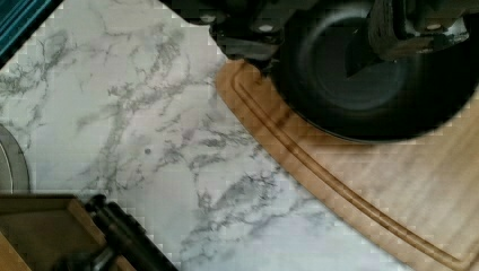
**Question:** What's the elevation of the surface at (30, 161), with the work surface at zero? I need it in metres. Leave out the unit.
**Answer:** 0.00

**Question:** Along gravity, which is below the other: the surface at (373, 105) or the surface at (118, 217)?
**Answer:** surface at (373, 105)

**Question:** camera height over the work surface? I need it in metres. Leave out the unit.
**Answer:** 0.34

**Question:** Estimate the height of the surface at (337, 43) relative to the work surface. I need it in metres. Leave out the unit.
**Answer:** 0.02

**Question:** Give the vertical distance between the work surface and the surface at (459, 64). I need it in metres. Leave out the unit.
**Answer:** 0.05

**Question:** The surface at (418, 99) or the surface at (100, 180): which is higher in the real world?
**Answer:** surface at (418, 99)

